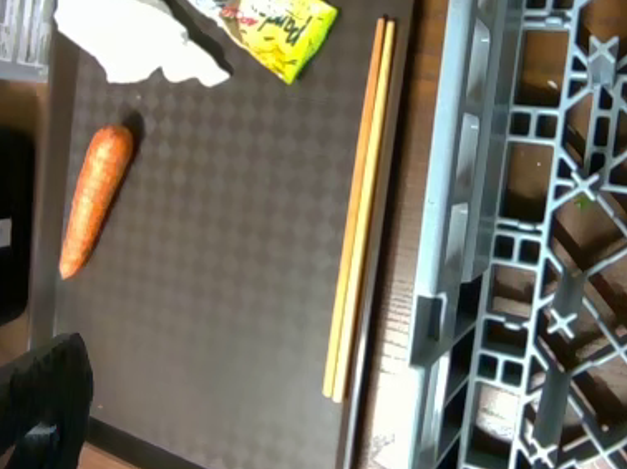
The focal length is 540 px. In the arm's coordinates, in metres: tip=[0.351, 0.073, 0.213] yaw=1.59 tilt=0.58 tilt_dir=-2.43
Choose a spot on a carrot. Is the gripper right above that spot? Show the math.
Carrot: at (106, 159)
Going straight down, the gripper lands at: (528, 247)
Error right in the picture ≈ -0.294 m
Error up in the picture ≈ 0.050 m
Picture right, in the arm's axes = (cos(yaw), sin(yaw)) = (cos(1.59), sin(1.59)) = (-0.019, 1.000)
Picture up, in the arm's axes = (-sin(yaw), cos(yaw)) = (-1.000, -0.019)
Move = error right × picture right + error up × picture up = -0.294 × (-0.019, 1.000) + 0.050 × (-1.000, -0.019) = (-0.044, -0.295) m
New position = tip + move = (0.351, 0.073) + (-0.044, -0.295) = (0.307, -0.222) m
Distance to move = √((-0.044)² + (-0.295)²) = 0.298 m
Lined up (within 0.02 m)? 0.298 ≥ 0.02, so no
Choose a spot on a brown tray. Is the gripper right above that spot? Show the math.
Brown tray: at (194, 304)
Going straight down, the gripper lands at: (528, 247)
Error right in the picture ≈ -0.234 m
Error up in the picture ≈ -0.055 m
Picture right, in the arm's axes = (cos(yaw), sin(yaw)) = (cos(1.59), sin(1.59)) = (-0.019, 1.000)
Picture up, in the arm's axes = (-sin(yaw), cos(yaw)) = (-1.000, -0.019)
Move = error right × picture right + error up × picture up = -0.234 × (-0.019, 1.000) + (-0.055) × (-1.000, -0.019) = (0.059, -0.233) m
New position = tip + move = (0.351, 0.073) + (0.059, -0.233) = (0.410, -0.160) m
Distance to move = √(0.059² + (-0.233)²) = 0.240 m
Lined up (within 0.02 m)? 0.240 ≥ 0.02, so no
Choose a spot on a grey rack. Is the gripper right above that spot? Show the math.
Grey rack: at (508, 2)
Going straight down, the gripper lands at: (528, 247)
Error right in the picture ≈ -0.005 m
Error up in the picture ≈ 0.121 m
Picture right, in the arm's axes = (cos(yaw), sin(yaw)) = (cos(1.59), sin(1.59)) = (-0.019, 1.000)
Picture up, in the arm's axes = (-sin(yaw), cos(yaw)) = (-1.000, -0.019)
Move = error right × picture right + error up × picture up = -0.005 × (-0.019, 1.000) + 0.121 × (-1.000, -0.019) = (-0.121, -0.007) m
New position = tip + move = (0.351, 0.073) + (-0.121, -0.007) = (0.230, 0.066) m
Distance to move = √((-0.121)² + (-0.007)²) = 0.121 m
Lined up (within 0.02 m)? 0.121 ≥ 0.02, so no
